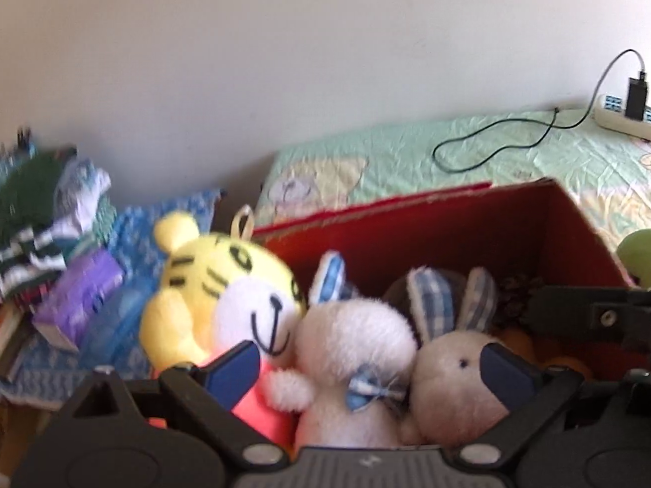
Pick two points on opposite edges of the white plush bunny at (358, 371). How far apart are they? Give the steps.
Real size ≈ 7.1 cm
Edge pixels: (295, 340), (405, 395)
Size in the image = sqrt((405 - 295)^2 + (395 - 340)^2) = 123 px
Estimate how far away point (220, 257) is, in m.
0.203
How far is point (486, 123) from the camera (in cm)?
59.0
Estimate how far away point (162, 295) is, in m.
0.161
